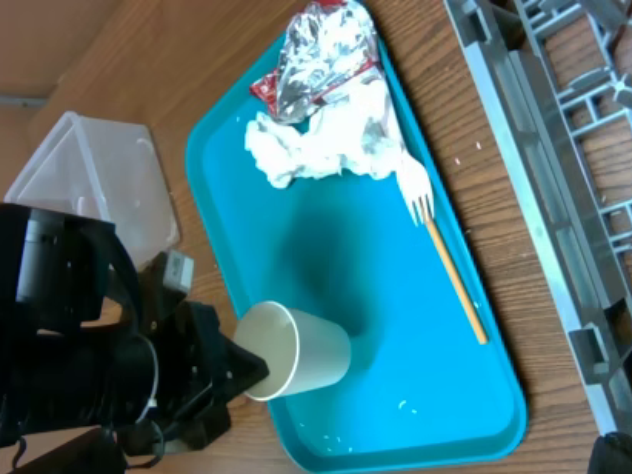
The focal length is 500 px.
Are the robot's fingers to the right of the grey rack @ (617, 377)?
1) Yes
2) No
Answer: 2
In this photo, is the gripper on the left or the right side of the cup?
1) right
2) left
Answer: 1
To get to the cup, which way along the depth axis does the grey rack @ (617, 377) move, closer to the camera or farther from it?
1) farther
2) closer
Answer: 1
